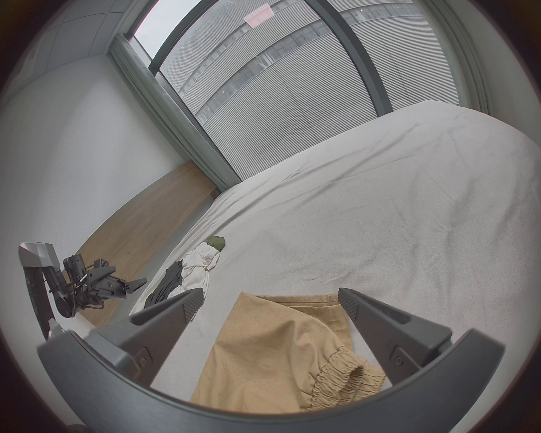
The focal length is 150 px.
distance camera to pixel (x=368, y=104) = 76.2 cm
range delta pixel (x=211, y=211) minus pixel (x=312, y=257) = 81.3 cm
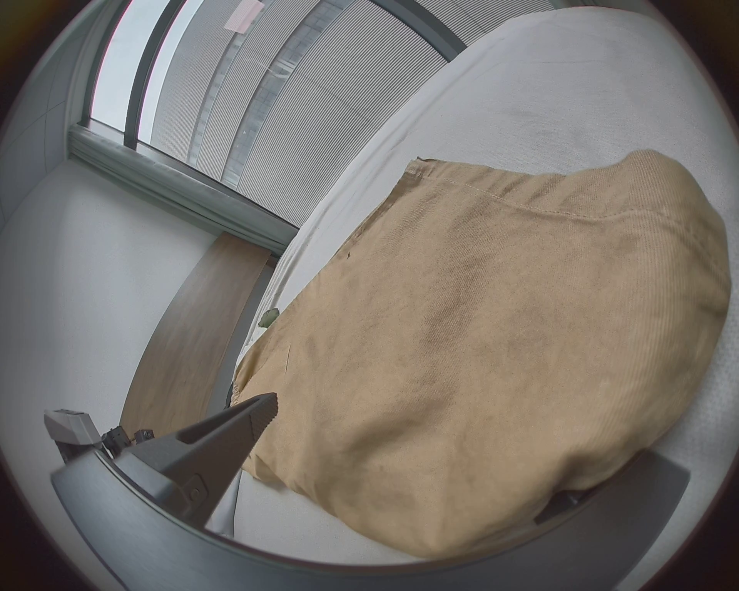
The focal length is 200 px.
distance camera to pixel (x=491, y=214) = 9.1 cm
